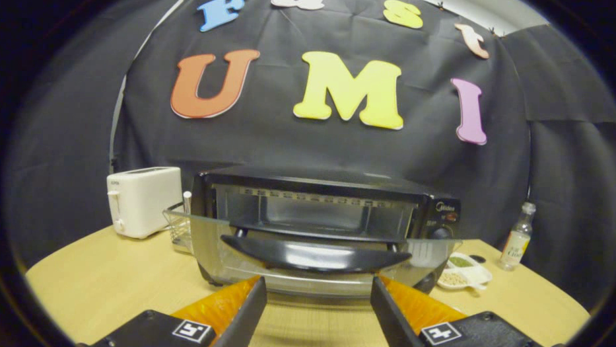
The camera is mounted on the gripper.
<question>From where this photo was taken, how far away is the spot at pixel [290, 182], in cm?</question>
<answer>24.0 centimetres</answer>
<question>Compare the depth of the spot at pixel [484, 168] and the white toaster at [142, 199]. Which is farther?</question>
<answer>the spot at pixel [484, 168]</answer>
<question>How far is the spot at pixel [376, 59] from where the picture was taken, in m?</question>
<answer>0.633 metres</answer>
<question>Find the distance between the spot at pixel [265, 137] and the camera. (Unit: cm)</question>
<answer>62.9 centimetres</answer>
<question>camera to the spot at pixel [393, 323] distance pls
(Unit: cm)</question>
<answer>7.8 centimetres</answer>
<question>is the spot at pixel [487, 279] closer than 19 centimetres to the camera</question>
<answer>no</answer>
